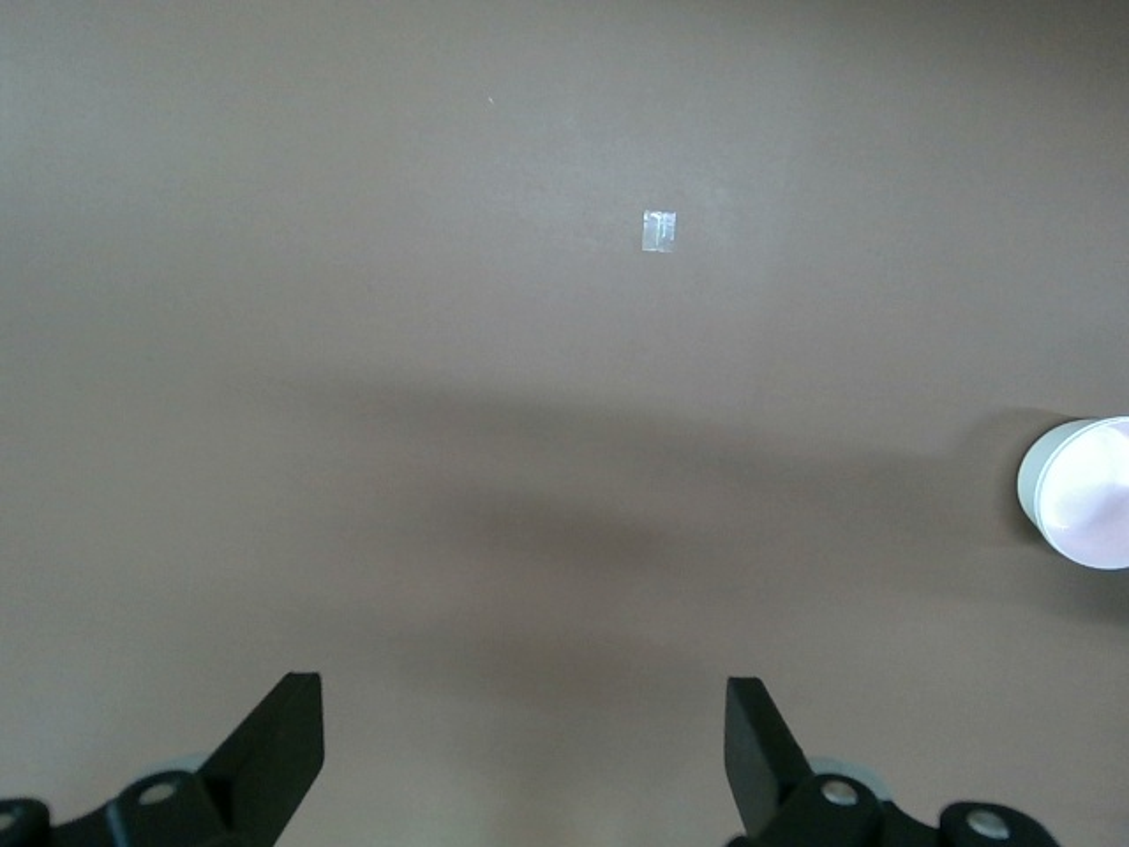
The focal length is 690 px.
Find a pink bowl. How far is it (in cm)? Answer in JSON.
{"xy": [1080, 496], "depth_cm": 55.4}
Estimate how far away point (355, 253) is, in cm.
55.1
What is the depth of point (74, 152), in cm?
53.8
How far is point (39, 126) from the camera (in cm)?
53.4
